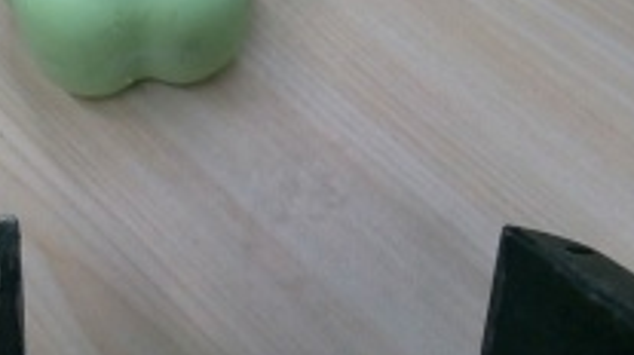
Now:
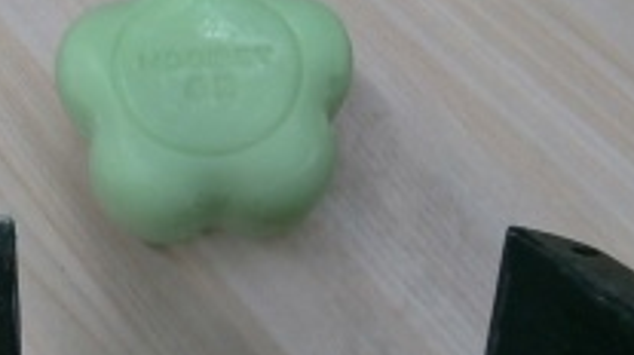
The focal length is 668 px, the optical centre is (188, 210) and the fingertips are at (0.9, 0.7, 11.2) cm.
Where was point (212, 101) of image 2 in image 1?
out of view
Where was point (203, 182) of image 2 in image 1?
out of view
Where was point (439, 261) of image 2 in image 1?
[371, 98]
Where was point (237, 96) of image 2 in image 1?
out of view
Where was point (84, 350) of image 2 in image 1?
[27, 207]
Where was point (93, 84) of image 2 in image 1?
out of view
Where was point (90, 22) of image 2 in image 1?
out of view
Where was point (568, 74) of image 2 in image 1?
out of view
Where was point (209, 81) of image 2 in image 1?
out of view
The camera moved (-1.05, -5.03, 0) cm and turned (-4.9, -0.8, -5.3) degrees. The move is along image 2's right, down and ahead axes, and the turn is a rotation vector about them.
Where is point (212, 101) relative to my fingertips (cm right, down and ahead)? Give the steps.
Same point in image 1: out of view, so can't triangulate
Estimated depth ≈ 13.4 cm
Right of the camera = (x − centre x) × depth / focal length = (212 − 188) × 13.4 / 668 = 0.5 cm
Down from the camera = (y − centre y) × depth / focal length = (101 − 210) × 13.4 / 668 = -2.2 cm
Offset = (right, down, depth) − fingertips = (0.5, -2.2, 13.4) − (0.9, 0.7, 11.2) = (-0.4, -2.9, 2.2) cm
If I closed now, would that point be between the fingertips? no
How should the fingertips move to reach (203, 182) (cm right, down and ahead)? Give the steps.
Same point in image 1: out of view, so can't triangulate
Estimated depth ≈ 13.2 cm
Right of the camera = (x − centre x) × depth / focal length = (203 − 188) × 13.2 / 668 = 0.3 cm
Down from the camera = (y − centre y) × depth / focal length = (182 − 210) × 13.2 / 668 = -0.6 cm
Offset = (right, down, depth) − fingertips = (0.3, -0.6, 13.2) − (0.9, 0.7, 11.2) = (-0.6, -1.3, 2.0) cm
If I closed now, would that point be between the fingertips? no
